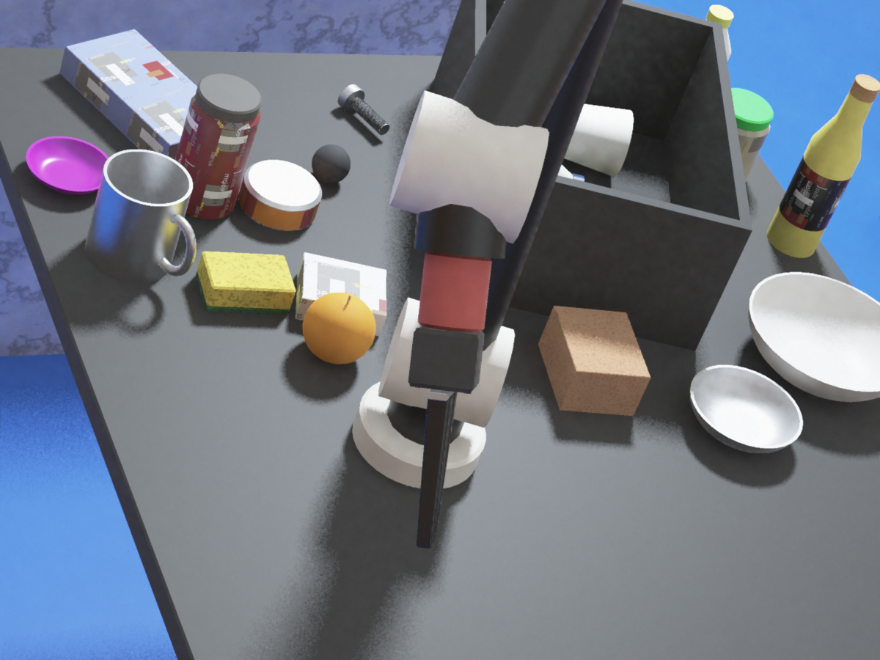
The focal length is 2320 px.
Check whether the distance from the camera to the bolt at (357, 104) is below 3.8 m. Yes
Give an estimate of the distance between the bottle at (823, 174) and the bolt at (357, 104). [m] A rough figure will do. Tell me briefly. Close to 0.5 m.
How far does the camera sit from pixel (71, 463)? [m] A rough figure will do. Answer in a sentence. The camera is 3.2 m from pixel (71, 463).
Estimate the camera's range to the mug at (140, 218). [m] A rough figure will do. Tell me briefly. 2.3 m.
